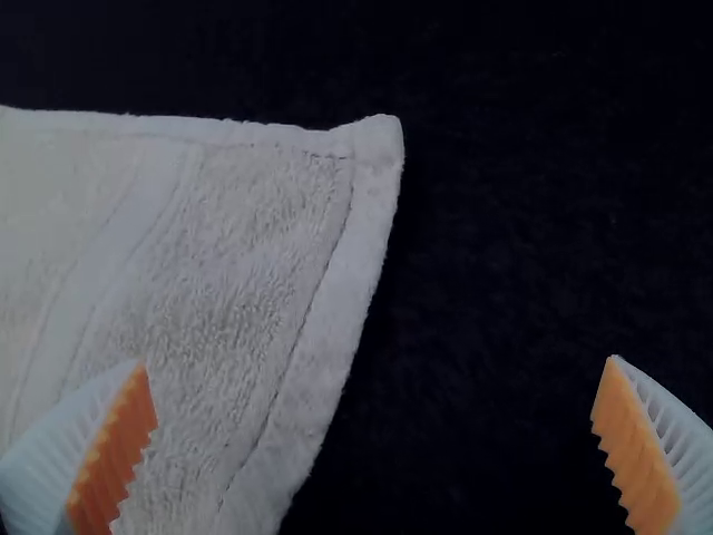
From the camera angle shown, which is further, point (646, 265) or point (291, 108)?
point (291, 108)

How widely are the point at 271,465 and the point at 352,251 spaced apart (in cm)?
5.3

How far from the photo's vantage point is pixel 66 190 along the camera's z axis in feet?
0.597

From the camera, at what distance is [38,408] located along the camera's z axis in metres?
0.146

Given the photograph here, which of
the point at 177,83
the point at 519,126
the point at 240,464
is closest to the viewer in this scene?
the point at 240,464

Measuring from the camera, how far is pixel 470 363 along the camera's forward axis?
13.3cm

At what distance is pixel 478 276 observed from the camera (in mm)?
140

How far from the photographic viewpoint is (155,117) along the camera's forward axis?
186mm

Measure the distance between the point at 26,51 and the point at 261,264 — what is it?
0.670 ft

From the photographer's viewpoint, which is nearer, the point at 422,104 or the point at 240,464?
the point at 240,464

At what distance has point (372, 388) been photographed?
0.446 ft

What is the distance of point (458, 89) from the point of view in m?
0.162

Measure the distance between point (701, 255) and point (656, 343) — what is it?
26 mm

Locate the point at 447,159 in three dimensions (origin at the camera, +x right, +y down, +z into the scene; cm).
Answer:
(2.1, -3.0, 15.4)

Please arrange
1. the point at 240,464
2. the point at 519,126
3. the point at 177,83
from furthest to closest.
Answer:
the point at 177,83 → the point at 519,126 → the point at 240,464

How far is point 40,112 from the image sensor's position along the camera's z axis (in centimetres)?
21.1

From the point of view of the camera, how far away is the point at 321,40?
0.600 feet

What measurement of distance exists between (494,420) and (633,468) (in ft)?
0.118

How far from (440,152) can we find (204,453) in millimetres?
95

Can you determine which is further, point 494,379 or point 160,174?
point 160,174

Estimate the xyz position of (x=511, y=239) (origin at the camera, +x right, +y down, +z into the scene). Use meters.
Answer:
(0.035, -0.009, 0.142)

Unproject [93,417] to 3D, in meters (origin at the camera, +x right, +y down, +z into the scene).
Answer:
(-0.050, 0.025, 0.101)

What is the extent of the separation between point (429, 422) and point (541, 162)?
70mm
